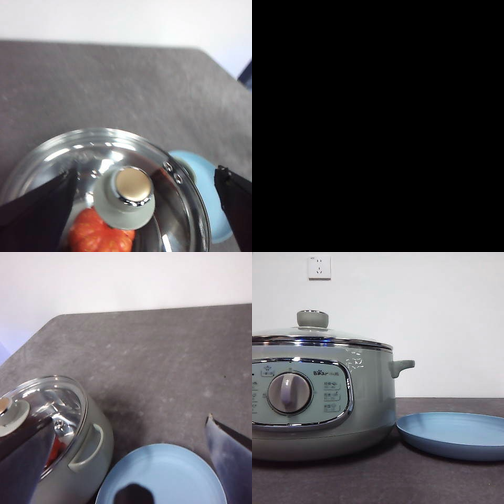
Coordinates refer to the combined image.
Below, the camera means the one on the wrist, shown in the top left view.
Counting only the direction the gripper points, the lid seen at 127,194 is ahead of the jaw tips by 0.090 metres.
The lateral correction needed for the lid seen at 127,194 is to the left.
